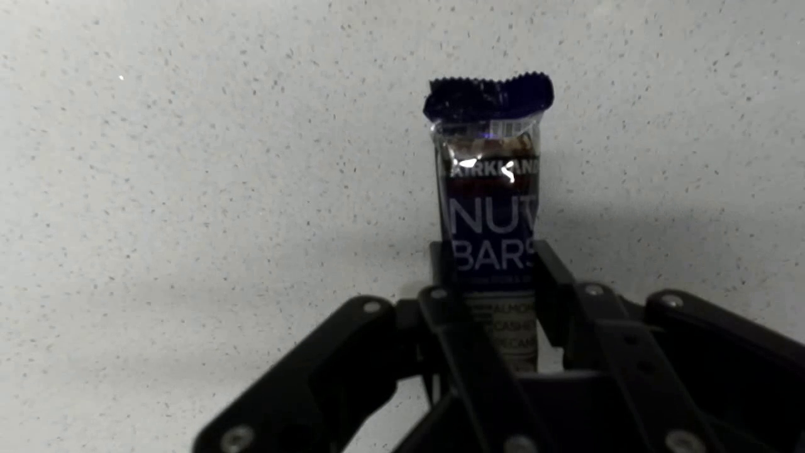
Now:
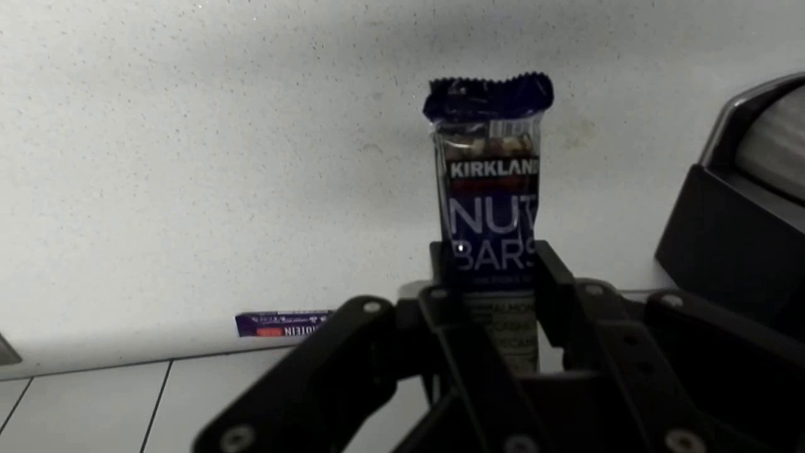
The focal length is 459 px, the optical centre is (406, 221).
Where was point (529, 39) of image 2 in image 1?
[678, 190]
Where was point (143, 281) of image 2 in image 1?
out of view
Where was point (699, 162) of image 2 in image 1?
out of view
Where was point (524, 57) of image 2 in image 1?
[667, 216]
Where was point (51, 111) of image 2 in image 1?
out of view
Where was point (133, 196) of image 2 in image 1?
[21, 376]
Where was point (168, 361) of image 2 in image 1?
out of view
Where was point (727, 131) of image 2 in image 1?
out of view
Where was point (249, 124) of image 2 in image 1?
[224, 280]
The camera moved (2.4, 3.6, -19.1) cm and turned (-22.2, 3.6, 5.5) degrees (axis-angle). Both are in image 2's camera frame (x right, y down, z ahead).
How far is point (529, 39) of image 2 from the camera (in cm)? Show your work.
Same point in image 1: (678, 190)
Lens distortion: small
Without the rotation = (678, 190) rotated by (22.2, -3.6, -5.5) degrees = (656, -27)
Shift in x = 656 - 529 = 127 px
Pixels from centre = 656 - 406 = 250 px
Depth = (focal length * move right - pixels from centre * move ahead) / shift = (459 * 2.4 - 250 * (-19.1)) / 127 = (1101.6 - (-4775)) / 127 = 5876.6 / 127 = 46.3 cm
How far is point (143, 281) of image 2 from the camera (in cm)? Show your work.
Same point in image 1: out of view, so can't triangulate
Estimated depth: about 59.7 cm
